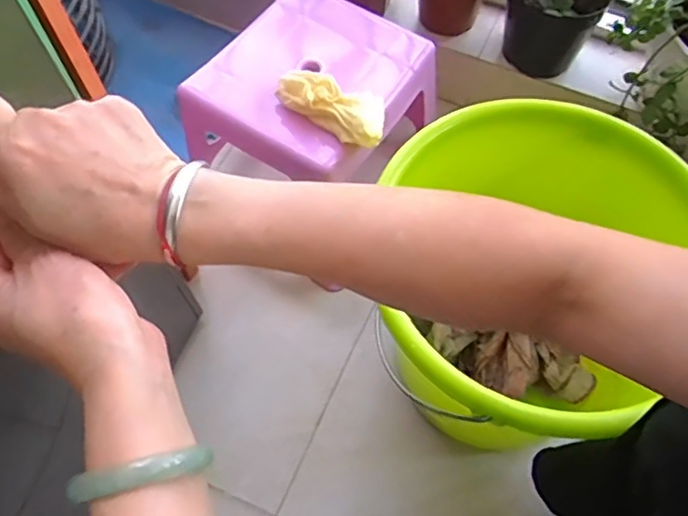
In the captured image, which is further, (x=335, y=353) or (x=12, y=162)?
(x=335, y=353)

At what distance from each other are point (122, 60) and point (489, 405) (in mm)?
834

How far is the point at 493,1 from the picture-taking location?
92.4cm

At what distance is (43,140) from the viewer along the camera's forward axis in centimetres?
31.4

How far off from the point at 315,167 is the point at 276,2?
10.95 inches

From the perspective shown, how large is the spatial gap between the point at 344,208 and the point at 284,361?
1.614ft

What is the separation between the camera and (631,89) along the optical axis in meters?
0.749

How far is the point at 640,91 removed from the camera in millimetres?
766

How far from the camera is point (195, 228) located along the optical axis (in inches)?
12.93

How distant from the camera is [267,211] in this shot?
33.1 centimetres

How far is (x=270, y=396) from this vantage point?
2.506 ft

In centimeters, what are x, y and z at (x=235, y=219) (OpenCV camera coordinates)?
(-5.7, -2.0, 33.0)

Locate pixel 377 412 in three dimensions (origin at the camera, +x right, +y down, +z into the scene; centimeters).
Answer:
(4.1, 18.7, 75.5)

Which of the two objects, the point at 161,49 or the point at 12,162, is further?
the point at 161,49

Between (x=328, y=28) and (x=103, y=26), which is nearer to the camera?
(x=328, y=28)

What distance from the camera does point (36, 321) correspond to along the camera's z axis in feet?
1.032

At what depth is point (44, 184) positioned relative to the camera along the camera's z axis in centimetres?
31.7

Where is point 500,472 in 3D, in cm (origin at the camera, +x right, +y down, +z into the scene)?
(17.7, 24.1, 69.0)

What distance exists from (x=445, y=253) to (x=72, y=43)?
0.336 m

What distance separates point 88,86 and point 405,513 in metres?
0.542

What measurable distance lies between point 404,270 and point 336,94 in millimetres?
368

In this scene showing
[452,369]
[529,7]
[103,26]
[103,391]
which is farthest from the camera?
[103,26]

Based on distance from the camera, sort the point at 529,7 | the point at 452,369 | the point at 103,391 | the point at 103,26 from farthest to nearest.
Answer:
the point at 103,26 > the point at 529,7 > the point at 452,369 > the point at 103,391
